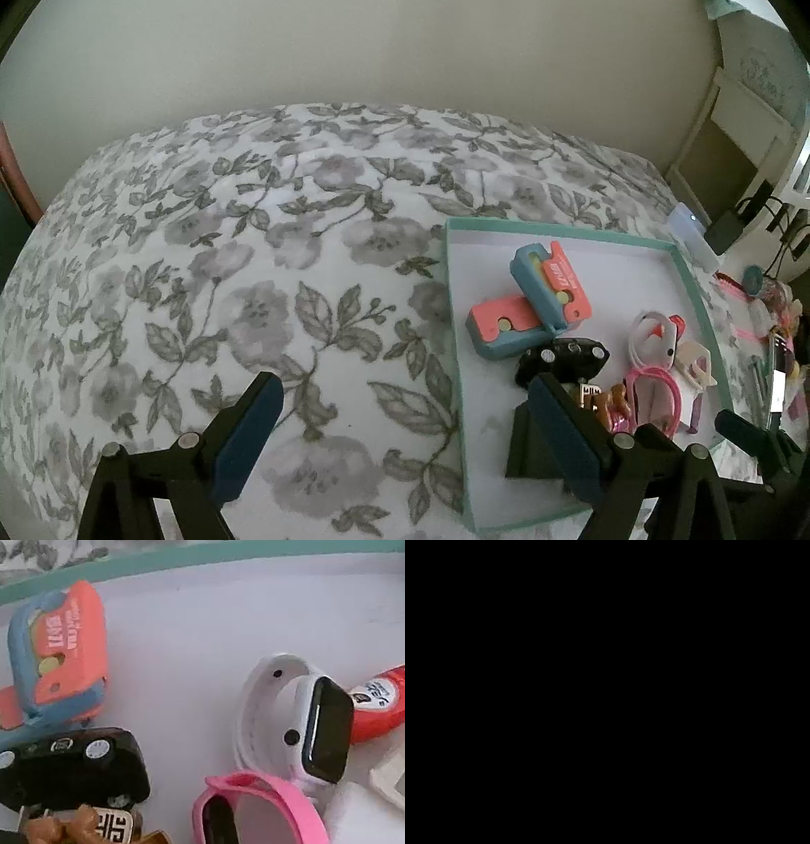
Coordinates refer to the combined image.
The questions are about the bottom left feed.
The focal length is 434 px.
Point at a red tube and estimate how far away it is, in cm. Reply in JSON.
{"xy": [391, 702], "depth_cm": 18.5}
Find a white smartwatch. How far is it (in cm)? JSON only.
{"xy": [296, 723], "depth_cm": 15.2}
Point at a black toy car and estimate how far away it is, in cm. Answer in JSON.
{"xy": [67, 768], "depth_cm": 16.7}
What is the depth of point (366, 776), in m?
0.185
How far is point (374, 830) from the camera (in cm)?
15.2
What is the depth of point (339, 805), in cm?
15.7
